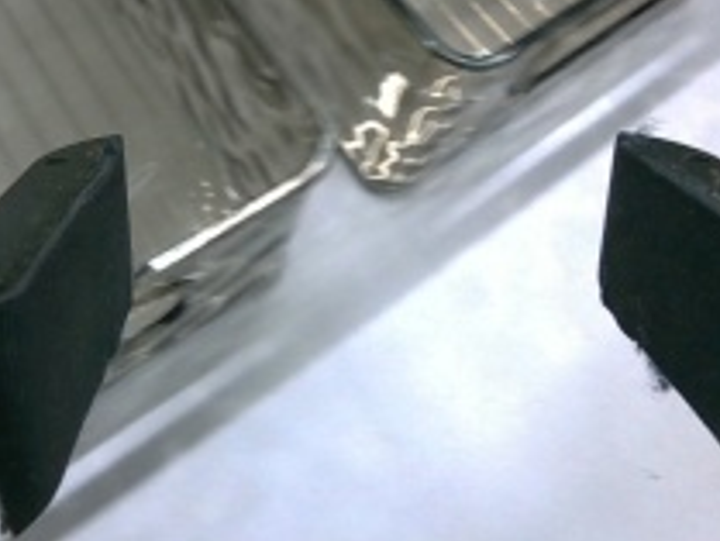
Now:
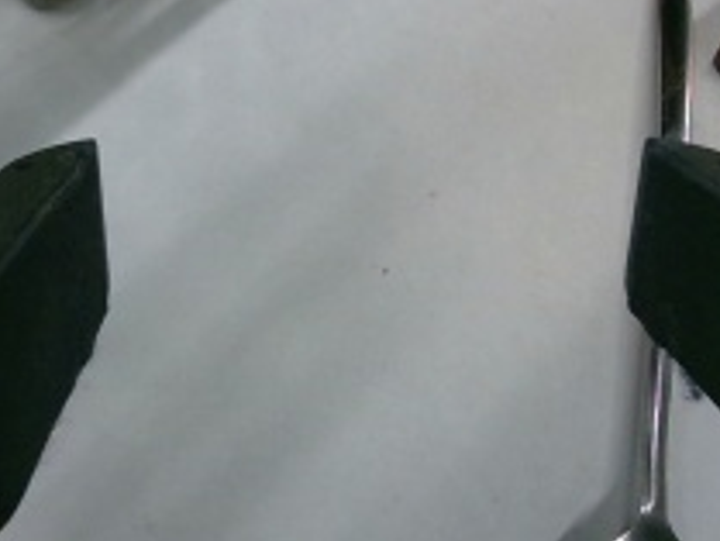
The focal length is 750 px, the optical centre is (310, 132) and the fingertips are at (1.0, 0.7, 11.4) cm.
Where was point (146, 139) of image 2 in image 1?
[455, 323]
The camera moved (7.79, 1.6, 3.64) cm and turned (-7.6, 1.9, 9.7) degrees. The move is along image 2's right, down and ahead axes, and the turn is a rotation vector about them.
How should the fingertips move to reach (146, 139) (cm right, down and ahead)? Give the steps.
Match in image 1: (455, 323)
Lens distortion: small
With the camera's turn undone = (455, 323) rotated by (7.6, -1.9, -9.7) degrees = (447, 195)
Parallax in x = 447 - 146 = 301 px
Pixels from centre = 447 - 310 = 137 px
Depth = (focal length * move right - pixels from centre * move ahead) / parallax = (750 * 7.79 - 137 * 3.64) / 301 = (5842.5 - 498.68) / 301 = 5343.82 / 301 = 17.8 cm
Right of the camera = (x - centre x) * depth / focal length = (146 - 310) * 17.8 / 750 = -3.9 cm
Down from the camera = (y - centre y) * depth / focal length = (139 - 132) * 17.8 / 750 = 0.2 cm
Offset = (right, down, depth) - fingertips = (-3.9, 0.2, 17.8) - (1.0, 0.7, 11.4) = (-4.9, -0.5, 6.4) cm
Between the fingers? no
